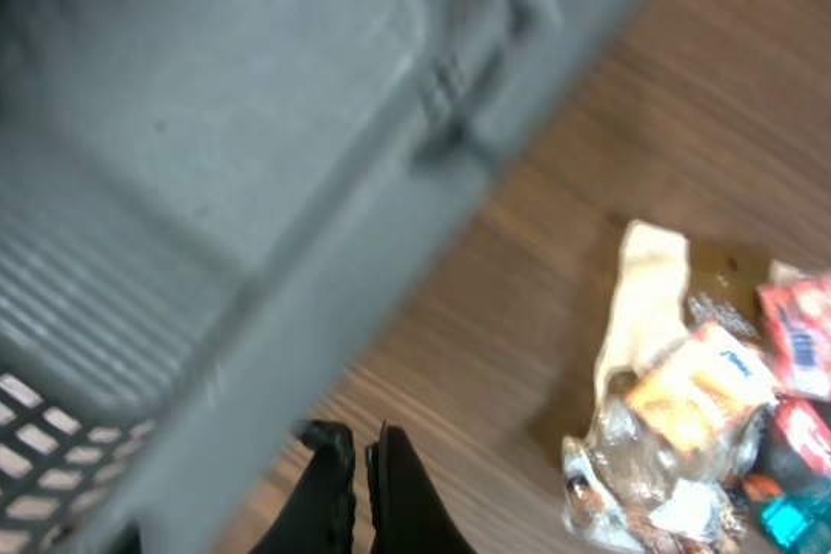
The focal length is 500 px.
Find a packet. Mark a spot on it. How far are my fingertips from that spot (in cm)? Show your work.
Where the fingertips would meet: at (364, 455), depth: about 9.5 cm
Packet: at (810, 305), depth: about 31.6 cm
Ahead = object depth - fingertip depth = 31.6 - 9.5 = 22.1 cm
Right of the fingertips: about 28.3 cm
Down from the fingertips: about -1.6 cm
Straight-line distance = sqrt(ahead^2 + right^2 + down^2) = sqrt(22.1^2 + 28.3^2 + (-1.6)^2) = 35.9 cm
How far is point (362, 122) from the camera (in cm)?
32.1
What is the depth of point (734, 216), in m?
0.356
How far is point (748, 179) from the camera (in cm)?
35.4
